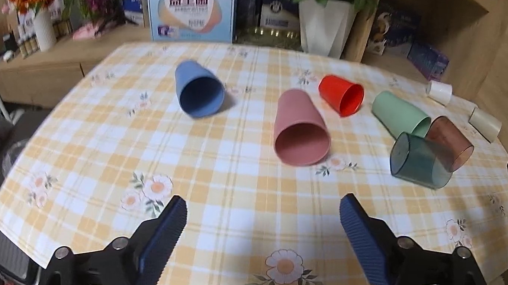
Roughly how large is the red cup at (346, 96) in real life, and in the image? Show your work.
Physical span ≈ 8.8 cm
Opposite edges: (325, 75), (359, 109)
Span in pixels = √((359 - 325)² + (109 - 75)²) = 48 px
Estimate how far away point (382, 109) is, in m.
0.372
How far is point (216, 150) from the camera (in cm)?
30.7
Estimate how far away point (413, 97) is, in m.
0.498
